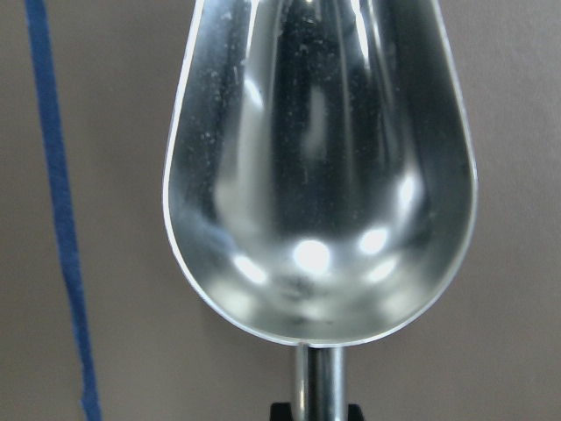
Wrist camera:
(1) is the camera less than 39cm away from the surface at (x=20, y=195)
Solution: Yes
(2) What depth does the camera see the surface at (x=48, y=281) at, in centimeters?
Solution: The distance from the camera to the surface at (x=48, y=281) is 19.3cm.
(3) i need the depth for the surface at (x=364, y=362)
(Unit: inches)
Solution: The distance between the lens and the surface at (x=364, y=362) is 7.6in.
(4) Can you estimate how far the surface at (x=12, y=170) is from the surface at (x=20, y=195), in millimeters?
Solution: The surface at (x=20, y=195) and the surface at (x=12, y=170) are 12mm apart.
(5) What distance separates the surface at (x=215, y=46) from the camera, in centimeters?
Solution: Seen from the camera, the surface at (x=215, y=46) lies at a depth of 16.6cm.
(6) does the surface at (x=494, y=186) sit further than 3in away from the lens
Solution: Yes
